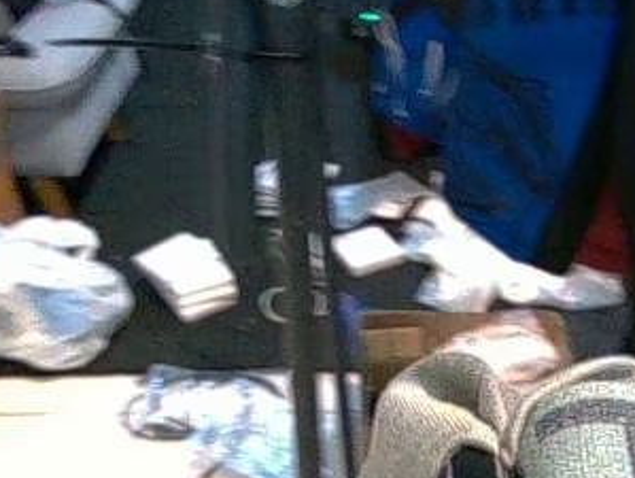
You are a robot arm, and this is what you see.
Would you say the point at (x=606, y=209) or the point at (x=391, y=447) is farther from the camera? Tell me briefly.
The point at (x=606, y=209), by depth.

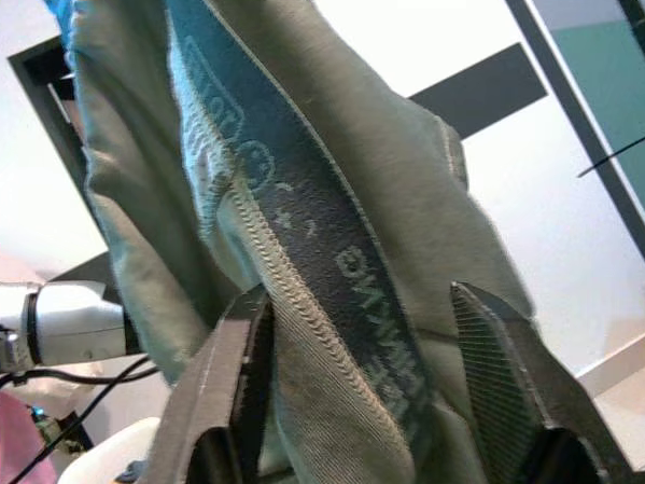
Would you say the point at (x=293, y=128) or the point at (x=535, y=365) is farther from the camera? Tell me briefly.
The point at (x=293, y=128), by depth.

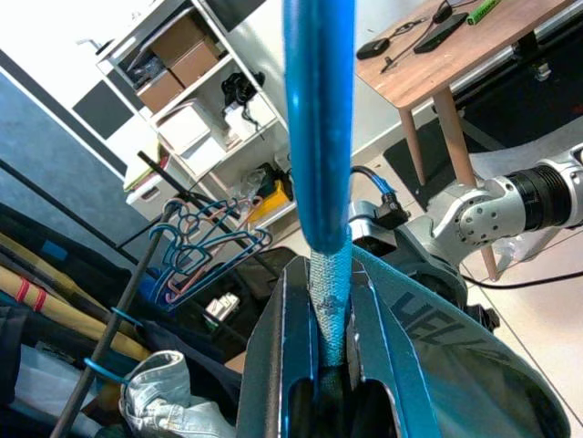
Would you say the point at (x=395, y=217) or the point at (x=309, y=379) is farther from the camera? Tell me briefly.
The point at (x=395, y=217), by depth.

